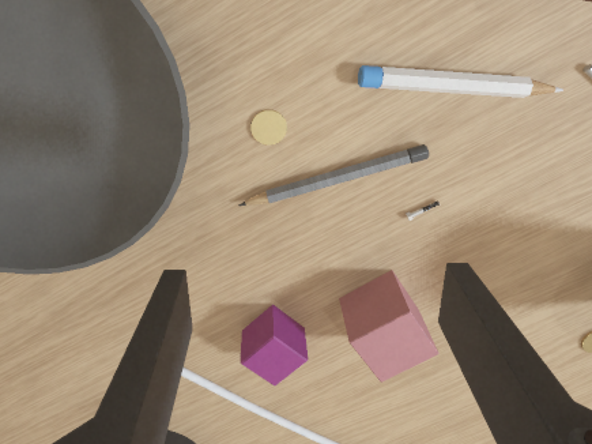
gripper to the coin at pixel (268, 127) move?? left right up down fwd back
Answer: left: 1.6 centimeters, up: 1.9 centimeters and forward: 11.5 centimeters
What is the separation between the fingertips and the bolt at pixel (421, 210)?
Answer: 14.1 centimeters
I need to line up with the pencil at pixel (451, 82). How far sideways?
Answer: right: 7.4 centimeters
how much to nudge the hand left or right for the pencil at pixel (340, 176)
Answer: right: 2.2 centimeters
Alignment to the cube at pixel (387, 327), two components please: lateral and vertical.
Answer: right: 4.7 centimeters and down: 8.6 centimeters
Check whether the end effector's approach axis comes within 2 centimeters of the point at (234, 187). (Y/N)
Answer: N
Compute the x-y correction (gripper frame, no approach) needed to point the gripper at the block at pixel (274, 345).
Answer: left: 1.5 centimeters and down: 10.5 centimeters
How far does the point at (425, 2) sit to either side of the jaws?
Answer: right: 6.0 centimeters
